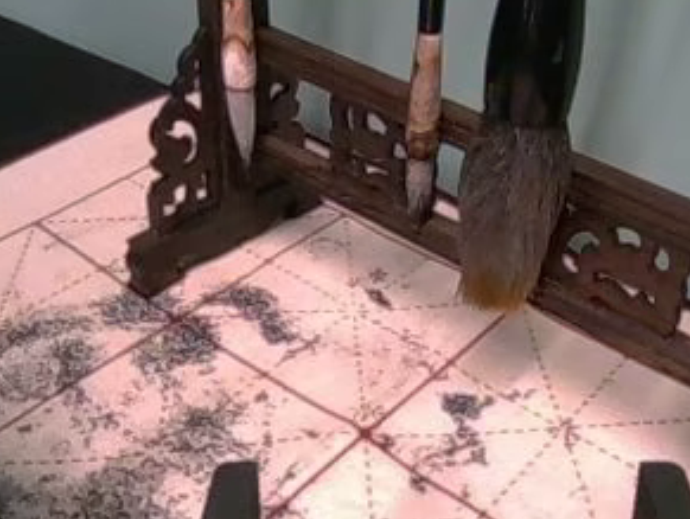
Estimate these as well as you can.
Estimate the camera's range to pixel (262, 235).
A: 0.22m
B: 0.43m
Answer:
B
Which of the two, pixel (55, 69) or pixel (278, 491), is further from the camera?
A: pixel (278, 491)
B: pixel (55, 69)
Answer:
B
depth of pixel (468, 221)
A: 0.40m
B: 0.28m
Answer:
B
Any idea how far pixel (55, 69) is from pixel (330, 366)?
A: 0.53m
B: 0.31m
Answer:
B
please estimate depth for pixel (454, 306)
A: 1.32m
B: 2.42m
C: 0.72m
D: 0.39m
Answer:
D
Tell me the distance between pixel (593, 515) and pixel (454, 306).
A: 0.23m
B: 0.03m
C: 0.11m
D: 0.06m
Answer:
C
